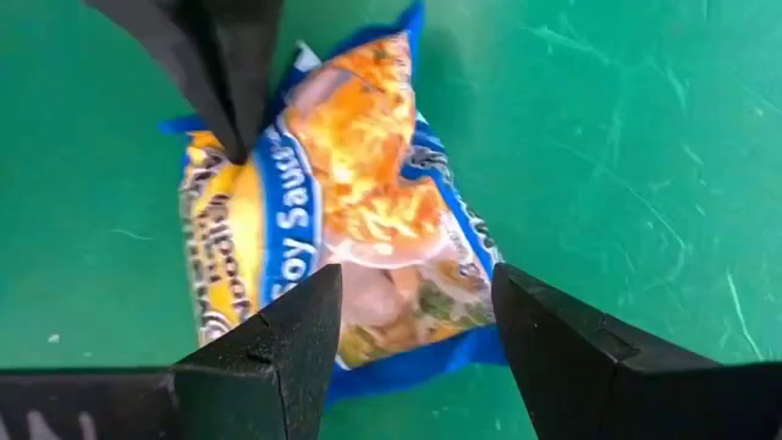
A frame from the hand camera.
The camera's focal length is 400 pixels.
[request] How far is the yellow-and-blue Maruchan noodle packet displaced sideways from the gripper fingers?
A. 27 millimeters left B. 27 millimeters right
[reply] A
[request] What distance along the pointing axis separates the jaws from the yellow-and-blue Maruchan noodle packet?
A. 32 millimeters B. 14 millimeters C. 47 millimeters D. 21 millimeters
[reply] A
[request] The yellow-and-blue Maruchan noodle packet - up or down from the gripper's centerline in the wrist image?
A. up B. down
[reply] A
